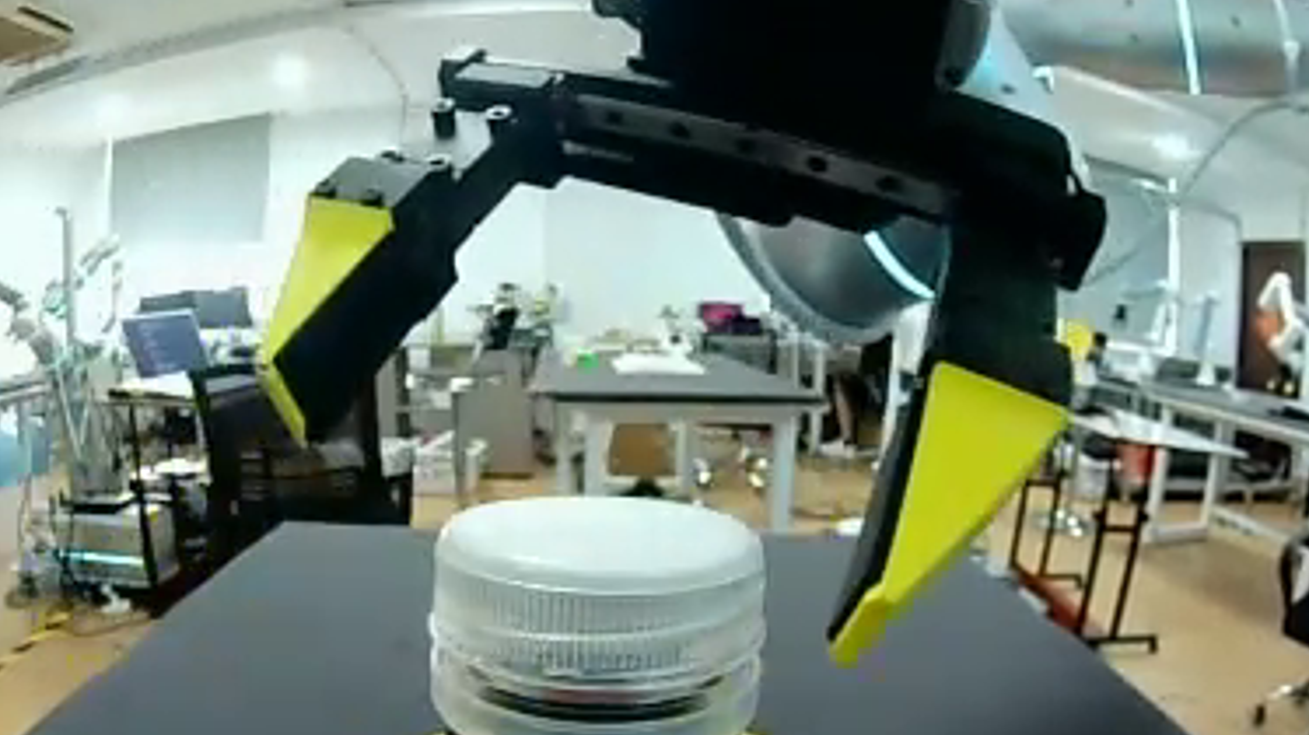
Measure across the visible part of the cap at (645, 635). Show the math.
Actual size ≈ 4.2 cm
Opposite edges: (432, 635), (761, 635)
Size in pixels = 761 − 432 = 329 px
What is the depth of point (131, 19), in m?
2.549
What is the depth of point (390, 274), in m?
0.133
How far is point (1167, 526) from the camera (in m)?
3.212
